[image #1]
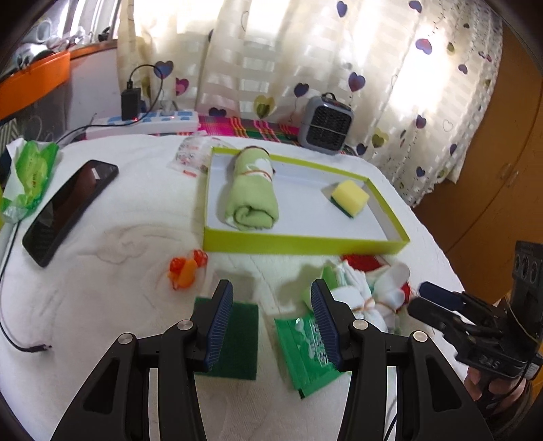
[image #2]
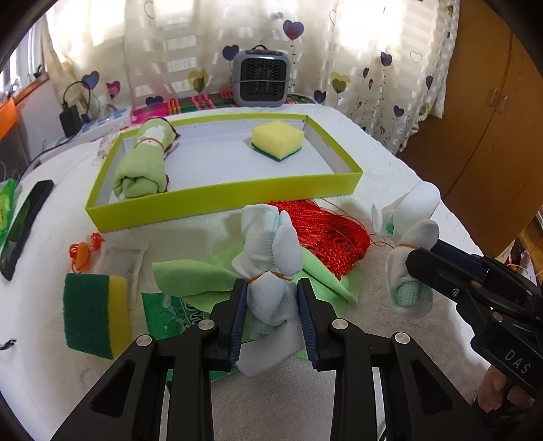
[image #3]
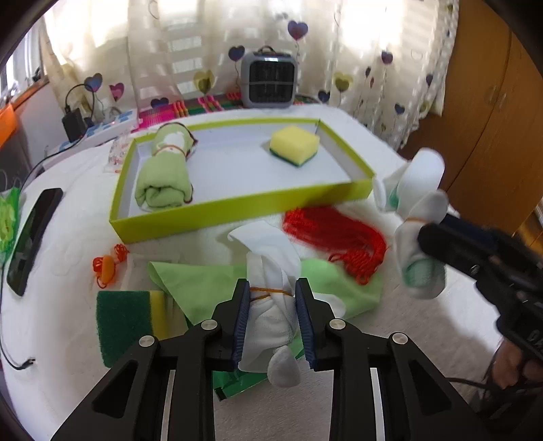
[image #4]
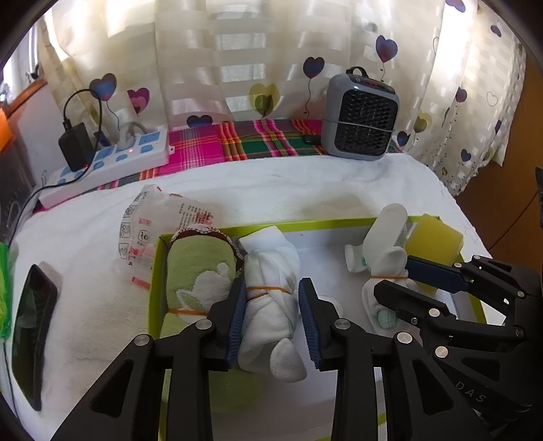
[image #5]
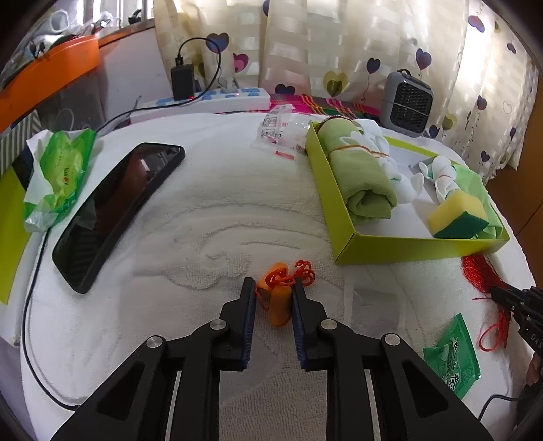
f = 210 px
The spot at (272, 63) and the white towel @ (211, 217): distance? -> 378 mm
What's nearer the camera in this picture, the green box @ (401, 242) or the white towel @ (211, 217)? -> The green box
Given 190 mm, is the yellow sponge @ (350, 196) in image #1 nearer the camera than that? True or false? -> False
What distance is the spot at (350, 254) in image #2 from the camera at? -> 164 mm
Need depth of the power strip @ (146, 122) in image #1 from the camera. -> 322 mm
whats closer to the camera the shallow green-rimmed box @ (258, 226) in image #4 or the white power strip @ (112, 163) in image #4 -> The shallow green-rimmed box
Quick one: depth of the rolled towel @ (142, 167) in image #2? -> 157 mm
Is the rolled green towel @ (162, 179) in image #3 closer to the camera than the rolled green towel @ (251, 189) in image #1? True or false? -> True
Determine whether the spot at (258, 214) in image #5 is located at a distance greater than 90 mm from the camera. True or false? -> True
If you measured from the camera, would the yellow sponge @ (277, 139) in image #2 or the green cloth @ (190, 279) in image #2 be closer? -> The green cloth
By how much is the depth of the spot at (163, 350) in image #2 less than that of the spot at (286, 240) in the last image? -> 86 mm
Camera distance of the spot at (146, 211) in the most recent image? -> 151 mm
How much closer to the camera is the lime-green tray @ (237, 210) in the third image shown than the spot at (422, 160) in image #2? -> 573 mm
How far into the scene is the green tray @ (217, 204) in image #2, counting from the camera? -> 178 mm
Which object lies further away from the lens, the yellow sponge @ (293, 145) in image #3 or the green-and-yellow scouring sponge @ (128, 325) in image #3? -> The yellow sponge
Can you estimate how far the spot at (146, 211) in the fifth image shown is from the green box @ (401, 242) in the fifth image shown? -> 191 mm
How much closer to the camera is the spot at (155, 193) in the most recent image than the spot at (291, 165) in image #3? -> 92 mm
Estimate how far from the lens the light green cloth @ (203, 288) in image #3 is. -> 139 mm
